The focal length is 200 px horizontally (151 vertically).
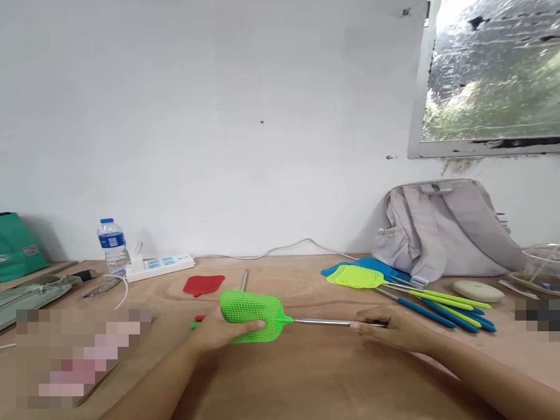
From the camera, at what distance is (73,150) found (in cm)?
58.2

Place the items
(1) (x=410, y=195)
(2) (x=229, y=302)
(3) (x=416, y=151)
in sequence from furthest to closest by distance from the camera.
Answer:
(3) (x=416, y=151) > (1) (x=410, y=195) > (2) (x=229, y=302)

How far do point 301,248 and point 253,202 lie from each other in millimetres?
287

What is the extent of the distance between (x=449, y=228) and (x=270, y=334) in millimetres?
630

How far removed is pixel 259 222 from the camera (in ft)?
2.263

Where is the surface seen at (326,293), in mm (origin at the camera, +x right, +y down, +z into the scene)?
(109, 267, 484)

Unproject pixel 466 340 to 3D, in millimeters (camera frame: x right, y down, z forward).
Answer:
(306, 289, 361)

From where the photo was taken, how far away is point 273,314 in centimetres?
30.4

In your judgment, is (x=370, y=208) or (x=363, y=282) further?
(x=370, y=208)

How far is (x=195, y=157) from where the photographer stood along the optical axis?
0.612 meters

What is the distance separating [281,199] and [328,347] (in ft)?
1.655

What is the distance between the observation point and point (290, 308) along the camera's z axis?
42.9 cm

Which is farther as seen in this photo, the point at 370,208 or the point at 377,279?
the point at 370,208

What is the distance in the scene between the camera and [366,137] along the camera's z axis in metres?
0.697

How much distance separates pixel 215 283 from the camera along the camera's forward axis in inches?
20.44

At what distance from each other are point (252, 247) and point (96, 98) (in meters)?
0.801

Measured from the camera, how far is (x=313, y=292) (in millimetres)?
491

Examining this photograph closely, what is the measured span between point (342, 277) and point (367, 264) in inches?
4.41

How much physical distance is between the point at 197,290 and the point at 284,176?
1.689 ft

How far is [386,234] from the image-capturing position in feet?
2.064

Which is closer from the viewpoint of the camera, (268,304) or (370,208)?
(268,304)

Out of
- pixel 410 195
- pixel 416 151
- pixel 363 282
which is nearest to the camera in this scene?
pixel 363 282

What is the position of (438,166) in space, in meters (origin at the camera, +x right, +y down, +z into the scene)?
(0.521, -0.191, 0.749)
